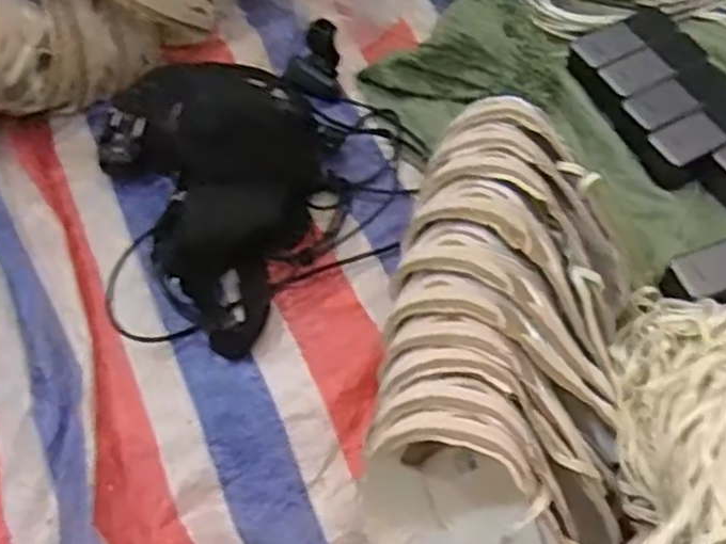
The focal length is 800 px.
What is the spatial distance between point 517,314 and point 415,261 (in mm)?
110

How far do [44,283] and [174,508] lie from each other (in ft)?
0.985

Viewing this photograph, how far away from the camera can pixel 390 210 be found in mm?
903

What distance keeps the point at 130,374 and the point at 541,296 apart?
16.42 inches

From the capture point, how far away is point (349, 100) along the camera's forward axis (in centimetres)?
101.5

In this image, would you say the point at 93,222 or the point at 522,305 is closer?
the point at 522,305

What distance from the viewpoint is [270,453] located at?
2.520 feet

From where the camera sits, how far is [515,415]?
0.633 metres

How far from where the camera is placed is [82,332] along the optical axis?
2.753ft

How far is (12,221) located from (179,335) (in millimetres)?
247

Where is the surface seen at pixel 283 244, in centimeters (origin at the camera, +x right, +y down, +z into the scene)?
(-8.6, -2.9, 86.4)

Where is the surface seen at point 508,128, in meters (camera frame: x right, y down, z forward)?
(0.139, -0.137, 0.764)

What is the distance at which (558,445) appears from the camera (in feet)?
2.100

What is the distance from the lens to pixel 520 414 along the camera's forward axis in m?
0.638

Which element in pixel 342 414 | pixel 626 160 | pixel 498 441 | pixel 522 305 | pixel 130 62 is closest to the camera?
pixel 498 441

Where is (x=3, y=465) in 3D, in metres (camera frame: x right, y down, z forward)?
(-0.350, 0.189, 0.783)

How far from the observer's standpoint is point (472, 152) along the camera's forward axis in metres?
0.773

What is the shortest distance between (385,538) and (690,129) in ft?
1.811

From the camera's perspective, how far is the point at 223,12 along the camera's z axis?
1024 mm

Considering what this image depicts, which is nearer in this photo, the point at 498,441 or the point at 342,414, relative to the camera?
the point at 498,441

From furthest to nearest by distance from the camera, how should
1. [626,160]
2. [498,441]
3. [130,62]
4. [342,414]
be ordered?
[130,62] > [626,160] > [342,414] > [498,441]

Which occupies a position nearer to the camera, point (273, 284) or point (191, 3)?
point (273, 284)

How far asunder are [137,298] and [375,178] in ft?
0.992
